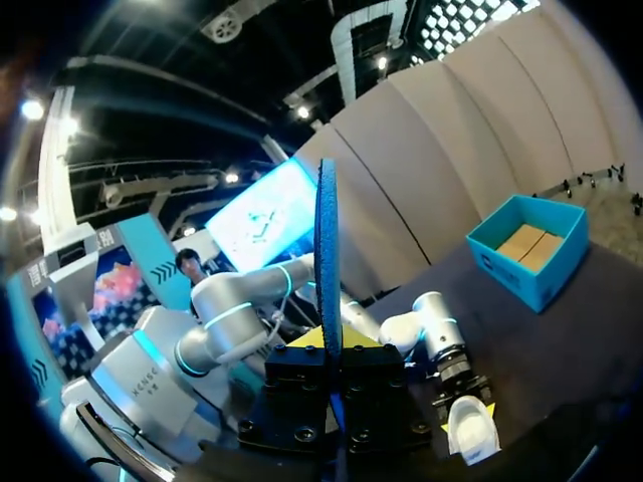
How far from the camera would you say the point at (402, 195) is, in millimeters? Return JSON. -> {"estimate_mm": 1788}
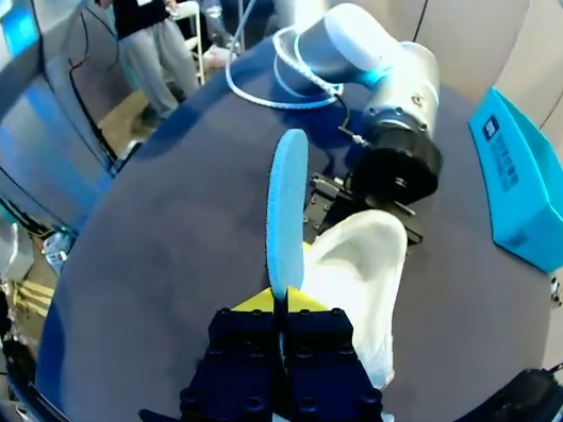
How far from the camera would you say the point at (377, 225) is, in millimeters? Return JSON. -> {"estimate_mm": 144}
